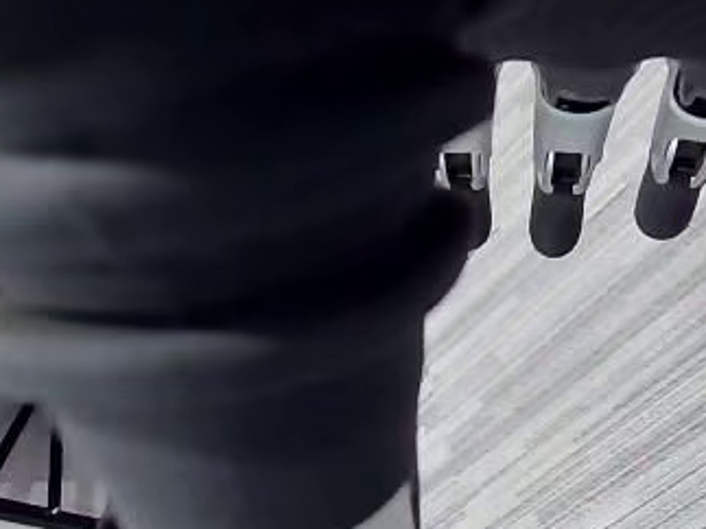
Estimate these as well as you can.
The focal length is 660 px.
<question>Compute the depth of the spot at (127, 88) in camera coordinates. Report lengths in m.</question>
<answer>Roughly 0.051 m.</answer>
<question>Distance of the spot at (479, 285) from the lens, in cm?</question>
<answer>Roughly 99.8 cm.</answer>
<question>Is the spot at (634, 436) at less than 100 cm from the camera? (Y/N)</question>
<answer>Y.</answer>
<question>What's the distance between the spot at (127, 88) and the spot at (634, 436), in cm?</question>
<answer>Roughly 74.3 cm.</answer>
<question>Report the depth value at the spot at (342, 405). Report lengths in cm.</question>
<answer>Roughly 6.4 cm.</answer>
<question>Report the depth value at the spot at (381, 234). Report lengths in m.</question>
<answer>Roughly 0.061 m.</answer>
